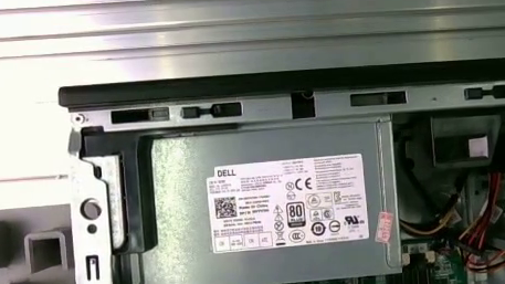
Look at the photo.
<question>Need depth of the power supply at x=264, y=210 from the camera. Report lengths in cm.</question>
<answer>roughly 21.6cm</answer>
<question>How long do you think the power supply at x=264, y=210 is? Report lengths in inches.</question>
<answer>roughly 4.6in</answer>
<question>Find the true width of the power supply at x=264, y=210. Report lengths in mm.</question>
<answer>roughly 77mm</answer>
